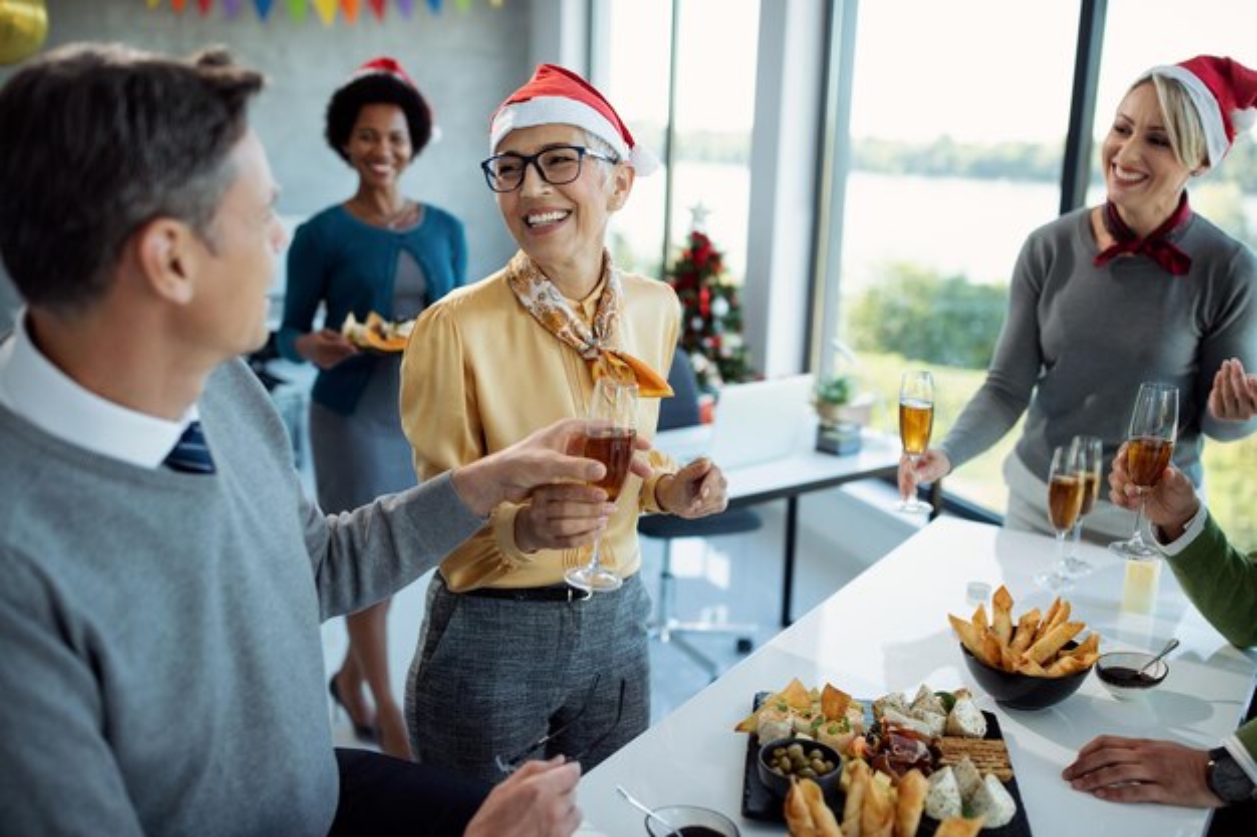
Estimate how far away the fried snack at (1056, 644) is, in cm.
156.2
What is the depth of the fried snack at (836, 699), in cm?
144.8
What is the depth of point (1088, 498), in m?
1.925
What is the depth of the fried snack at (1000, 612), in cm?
163.5
